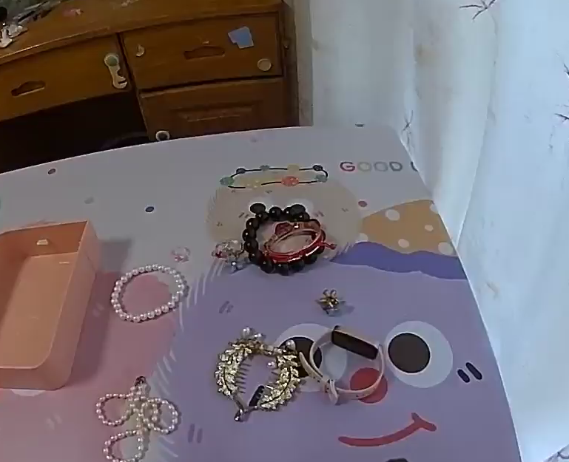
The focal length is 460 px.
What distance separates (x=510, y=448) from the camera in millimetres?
322

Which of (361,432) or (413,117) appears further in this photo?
(413,117)

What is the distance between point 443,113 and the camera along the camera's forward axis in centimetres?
45.9

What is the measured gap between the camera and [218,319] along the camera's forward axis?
1.348ft

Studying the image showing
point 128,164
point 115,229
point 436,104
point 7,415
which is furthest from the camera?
point 128,164

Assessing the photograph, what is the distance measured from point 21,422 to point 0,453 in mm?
36

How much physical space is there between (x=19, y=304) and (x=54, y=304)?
1.80 inches

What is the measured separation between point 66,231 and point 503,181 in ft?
1.408

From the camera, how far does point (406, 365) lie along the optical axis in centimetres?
37.8

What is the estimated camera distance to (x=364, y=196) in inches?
20.87

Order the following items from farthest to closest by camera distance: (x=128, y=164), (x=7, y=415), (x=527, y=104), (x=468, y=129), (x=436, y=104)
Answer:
(x=128, y=164) > (x=436, y=104) > (x=468, y=129) > (x=7, y=415) > (x=527, y=104)

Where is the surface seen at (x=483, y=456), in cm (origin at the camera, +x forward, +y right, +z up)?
(31.8, 17.6, -17.1)

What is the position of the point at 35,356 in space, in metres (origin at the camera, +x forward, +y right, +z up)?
(0.378, -0.240, -0.117)

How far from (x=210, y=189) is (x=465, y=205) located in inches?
11.50

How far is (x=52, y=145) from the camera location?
4.466 feet

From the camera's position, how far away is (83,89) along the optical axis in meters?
0.940

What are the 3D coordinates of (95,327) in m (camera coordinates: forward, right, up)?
(0.405, -0.183, -0.091)

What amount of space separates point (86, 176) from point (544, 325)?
560 millimetres

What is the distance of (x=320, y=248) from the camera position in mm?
454

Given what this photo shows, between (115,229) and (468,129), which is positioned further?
(115,229)

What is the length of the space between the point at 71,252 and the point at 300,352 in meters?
0.281

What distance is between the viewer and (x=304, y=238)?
18.94 inches

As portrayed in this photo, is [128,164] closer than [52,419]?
No
